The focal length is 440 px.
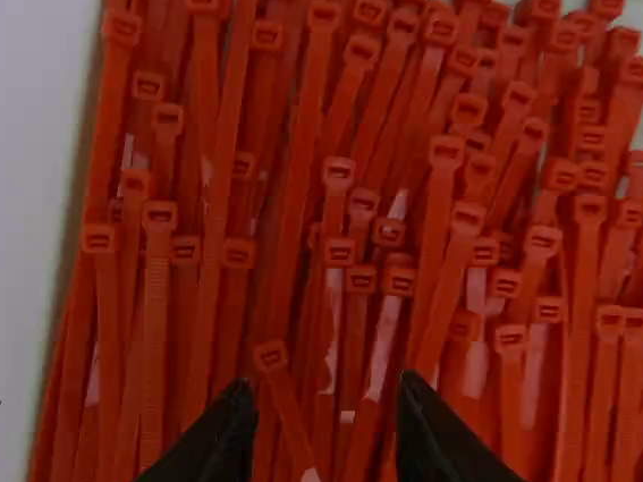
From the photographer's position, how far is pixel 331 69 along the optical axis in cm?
12.7

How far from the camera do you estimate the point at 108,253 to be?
0.12 metres

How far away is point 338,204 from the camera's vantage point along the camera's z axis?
0.406 ft

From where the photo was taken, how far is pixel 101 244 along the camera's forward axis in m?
0.12

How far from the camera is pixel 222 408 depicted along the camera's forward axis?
0.250 feet

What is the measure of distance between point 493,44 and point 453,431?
0.11 meters

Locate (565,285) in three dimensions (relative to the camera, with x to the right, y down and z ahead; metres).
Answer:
(0.071, 0.013, 0.127)

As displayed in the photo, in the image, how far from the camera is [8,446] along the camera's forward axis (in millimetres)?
128

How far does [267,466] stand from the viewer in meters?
0.13

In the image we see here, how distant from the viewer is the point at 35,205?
0.13 metres

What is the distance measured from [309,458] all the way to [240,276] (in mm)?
56

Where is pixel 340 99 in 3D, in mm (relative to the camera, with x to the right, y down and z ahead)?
(5, -40, 124)

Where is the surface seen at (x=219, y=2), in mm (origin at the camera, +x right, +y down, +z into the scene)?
(-27, -64, 117)

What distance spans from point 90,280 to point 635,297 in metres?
0.16

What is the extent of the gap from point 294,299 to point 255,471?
5.0 centimetres

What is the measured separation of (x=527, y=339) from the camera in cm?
12.7

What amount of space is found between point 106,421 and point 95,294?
0.04 metres

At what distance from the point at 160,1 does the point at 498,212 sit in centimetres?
11.4
